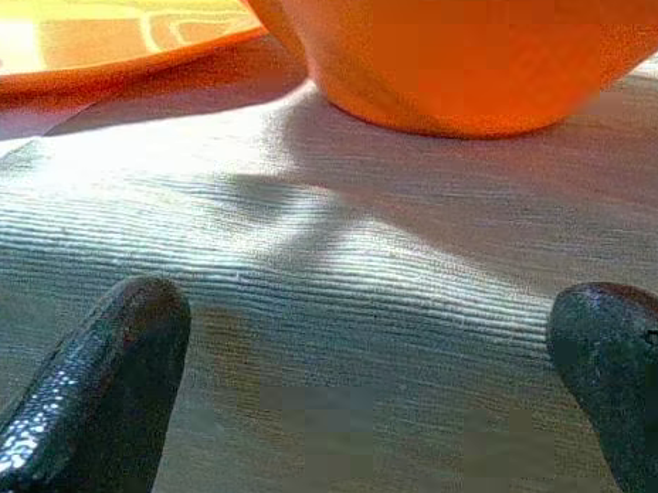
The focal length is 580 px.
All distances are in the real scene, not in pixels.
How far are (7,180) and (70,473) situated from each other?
109 millimetres

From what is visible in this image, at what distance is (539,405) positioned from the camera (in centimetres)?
10.6

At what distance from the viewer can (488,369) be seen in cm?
10.5

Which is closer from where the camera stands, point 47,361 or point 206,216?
point 47,361

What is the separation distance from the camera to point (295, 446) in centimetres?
13.4

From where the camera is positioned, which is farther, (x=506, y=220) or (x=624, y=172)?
(x=624, y=172)

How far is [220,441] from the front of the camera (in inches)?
5.57

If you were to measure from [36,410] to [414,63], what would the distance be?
120 mm

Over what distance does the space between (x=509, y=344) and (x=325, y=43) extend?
9.3 cm

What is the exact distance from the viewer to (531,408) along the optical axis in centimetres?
10.6

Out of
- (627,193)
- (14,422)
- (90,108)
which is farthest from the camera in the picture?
(90,108)

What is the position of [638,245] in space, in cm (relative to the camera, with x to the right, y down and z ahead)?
(6.7, 0.0, 12.4)

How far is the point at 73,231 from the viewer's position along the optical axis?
12.6 centimetres

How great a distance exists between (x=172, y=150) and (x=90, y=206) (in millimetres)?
35

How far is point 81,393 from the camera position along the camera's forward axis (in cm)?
6.5

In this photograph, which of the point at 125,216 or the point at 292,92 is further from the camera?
the point at 292,92

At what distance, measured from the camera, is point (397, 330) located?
10.8cm

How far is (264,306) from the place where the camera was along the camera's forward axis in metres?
0.114

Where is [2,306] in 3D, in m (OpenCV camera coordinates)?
(-0.077, 0.014, 0.133)

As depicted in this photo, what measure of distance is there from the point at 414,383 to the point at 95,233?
75 mm

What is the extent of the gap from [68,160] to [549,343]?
0.128 m

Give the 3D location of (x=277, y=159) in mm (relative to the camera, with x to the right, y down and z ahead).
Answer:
(-14, -24, 159)

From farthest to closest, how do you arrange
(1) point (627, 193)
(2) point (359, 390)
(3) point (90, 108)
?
(3) point (90, 108) → (1) point (627, 193) → (2) point (359, 390)
